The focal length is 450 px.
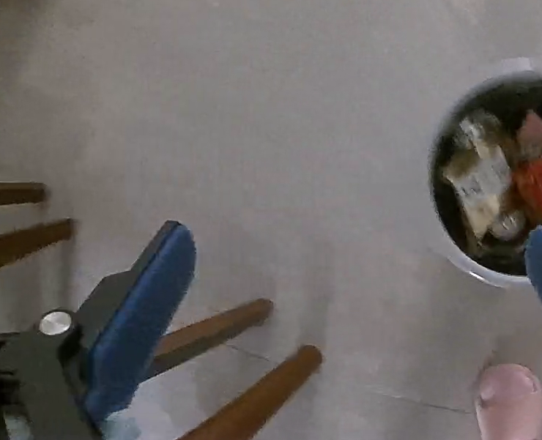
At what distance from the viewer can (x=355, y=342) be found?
0.51 metres

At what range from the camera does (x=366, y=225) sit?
487mm

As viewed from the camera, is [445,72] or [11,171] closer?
[445,72]

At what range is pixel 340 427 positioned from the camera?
53.4 cm

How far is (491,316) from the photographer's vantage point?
1.487 ft

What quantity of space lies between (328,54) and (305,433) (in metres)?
0.47

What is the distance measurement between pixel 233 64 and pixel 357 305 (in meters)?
0.31

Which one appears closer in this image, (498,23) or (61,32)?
(498,23)

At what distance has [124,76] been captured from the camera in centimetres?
56.4

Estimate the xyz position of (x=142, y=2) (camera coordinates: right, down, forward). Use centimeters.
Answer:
(-18.7, -28.1, 55.0)

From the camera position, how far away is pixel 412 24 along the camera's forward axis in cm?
44.3

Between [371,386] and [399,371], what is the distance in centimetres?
3.9

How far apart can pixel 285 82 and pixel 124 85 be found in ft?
0.75

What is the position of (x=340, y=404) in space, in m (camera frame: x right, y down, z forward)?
(0.074, 0.233, 0.529)

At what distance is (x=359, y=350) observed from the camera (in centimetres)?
50.8

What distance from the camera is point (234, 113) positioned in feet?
1.69

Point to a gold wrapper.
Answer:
(477, 176)

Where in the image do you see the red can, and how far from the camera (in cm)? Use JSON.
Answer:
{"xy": [538, 187], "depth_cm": 34.9}
